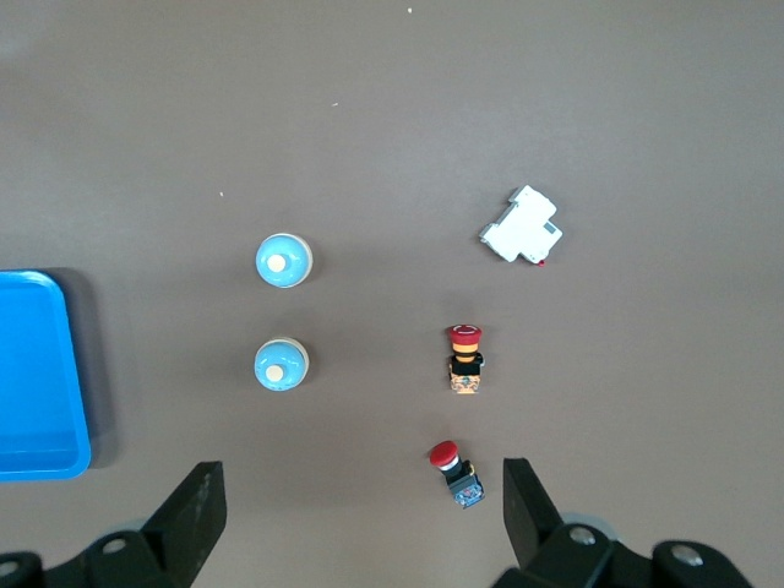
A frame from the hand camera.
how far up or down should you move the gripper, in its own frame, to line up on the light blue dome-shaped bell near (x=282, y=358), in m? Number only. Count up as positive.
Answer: -0.057
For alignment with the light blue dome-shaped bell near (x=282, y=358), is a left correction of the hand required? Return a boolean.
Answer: True
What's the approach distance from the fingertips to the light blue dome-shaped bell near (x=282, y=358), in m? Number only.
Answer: 0.382
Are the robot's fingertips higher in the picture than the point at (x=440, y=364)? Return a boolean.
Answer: False
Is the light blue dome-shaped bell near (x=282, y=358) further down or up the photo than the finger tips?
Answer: Up
